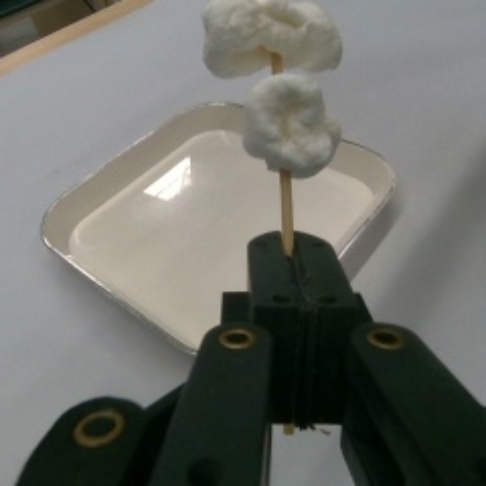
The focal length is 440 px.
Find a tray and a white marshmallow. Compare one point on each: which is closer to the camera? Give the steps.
Tray: at (152, 227), depth: about 24.7 cm
White marshmallow: at (292, 136), depth: about 9.6 cm
Compare the depths: 9.6 < 24.7
Answer: white marshmallow
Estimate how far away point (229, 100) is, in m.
0.335
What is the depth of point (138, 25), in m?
0.455
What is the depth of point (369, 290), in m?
0.205
